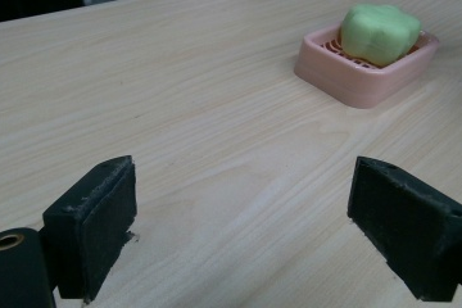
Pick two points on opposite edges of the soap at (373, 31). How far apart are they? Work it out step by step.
True size ≈ 6.2 cm
Opposite edges: (344, 20), (411, 46)
Size in pixels = √((411 - 344)² + (46 - 20)²) = 72 px
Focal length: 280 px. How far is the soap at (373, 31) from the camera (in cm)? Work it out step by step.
Depth = focal length · true size / size in pixels = 280 · 6.2 / 72 = 24.1 cm
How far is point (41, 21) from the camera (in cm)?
33.4
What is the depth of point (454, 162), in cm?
20.1
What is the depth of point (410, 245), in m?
0.074
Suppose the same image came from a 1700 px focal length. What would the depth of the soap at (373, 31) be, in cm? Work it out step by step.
Depth = focal length · true size / size in pixels = 1700 · 6.2 / 72 = 146.4 cm
